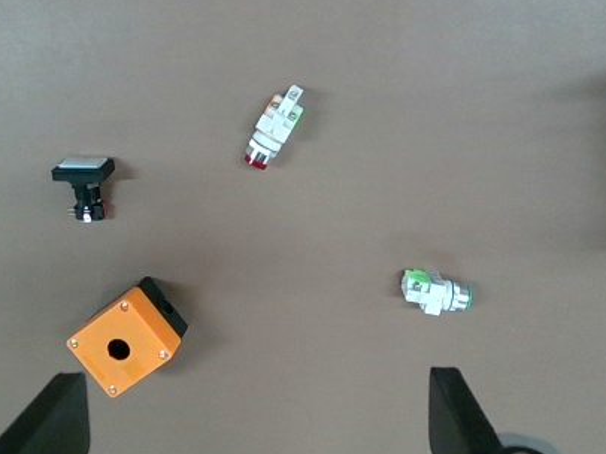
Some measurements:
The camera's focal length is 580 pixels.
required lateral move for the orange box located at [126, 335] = left
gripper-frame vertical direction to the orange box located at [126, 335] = down
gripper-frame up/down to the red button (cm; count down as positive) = -6.5
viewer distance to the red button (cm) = 52.2
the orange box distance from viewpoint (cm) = 53.4
